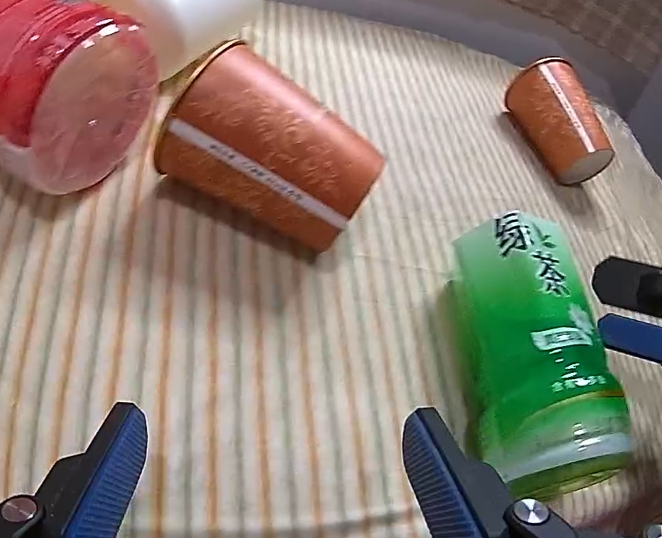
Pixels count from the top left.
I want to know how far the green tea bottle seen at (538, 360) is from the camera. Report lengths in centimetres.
Approximately 16.9 cm.

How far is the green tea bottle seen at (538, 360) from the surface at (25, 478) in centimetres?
Approximately 18.7 cm.

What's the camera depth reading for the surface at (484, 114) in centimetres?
Approximately 36.5 cm.

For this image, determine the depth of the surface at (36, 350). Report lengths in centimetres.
Approximately 15.4 cm.

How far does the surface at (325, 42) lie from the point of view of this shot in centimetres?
Approximately 34.5 cm.

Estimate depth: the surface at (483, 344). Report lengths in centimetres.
Approximately 19.2 cm.

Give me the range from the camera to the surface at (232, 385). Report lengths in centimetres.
Approximately 17.6 cm.

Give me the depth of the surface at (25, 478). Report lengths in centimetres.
Approximately 12.8 cm.

